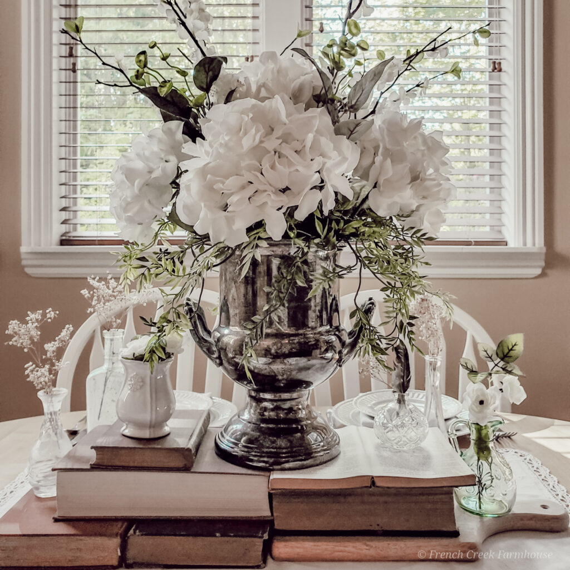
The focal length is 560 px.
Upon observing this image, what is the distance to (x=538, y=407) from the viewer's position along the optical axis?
196cm

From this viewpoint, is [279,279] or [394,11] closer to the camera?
[279,279]

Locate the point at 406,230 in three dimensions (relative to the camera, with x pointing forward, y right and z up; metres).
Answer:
(0.71, 0.15, 0.07)

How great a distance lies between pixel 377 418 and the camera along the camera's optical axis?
0.77 meters

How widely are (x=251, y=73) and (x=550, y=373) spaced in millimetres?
1711

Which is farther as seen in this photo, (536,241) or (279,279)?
(536,241)

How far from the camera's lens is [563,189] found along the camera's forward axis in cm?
193

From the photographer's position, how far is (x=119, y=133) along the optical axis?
6.71 feet

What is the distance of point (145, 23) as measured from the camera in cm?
203

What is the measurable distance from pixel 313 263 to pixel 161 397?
262 millimetres

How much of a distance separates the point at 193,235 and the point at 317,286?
0.58 feet

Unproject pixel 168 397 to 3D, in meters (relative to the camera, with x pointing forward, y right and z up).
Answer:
(0.73, -0.15, -0.15)

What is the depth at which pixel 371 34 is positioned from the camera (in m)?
2.03

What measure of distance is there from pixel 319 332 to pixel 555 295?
59.9 inches

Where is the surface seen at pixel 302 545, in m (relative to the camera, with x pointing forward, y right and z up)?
(0.65, 0.02, -0.30)

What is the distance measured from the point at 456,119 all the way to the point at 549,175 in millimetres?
381

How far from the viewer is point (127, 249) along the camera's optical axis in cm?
74

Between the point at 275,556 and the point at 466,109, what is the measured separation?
179 cm

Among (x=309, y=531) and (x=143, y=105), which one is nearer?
(x=309, y=531)

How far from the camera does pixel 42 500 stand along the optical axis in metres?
0.73

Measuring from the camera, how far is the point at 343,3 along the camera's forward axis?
1.99 metres
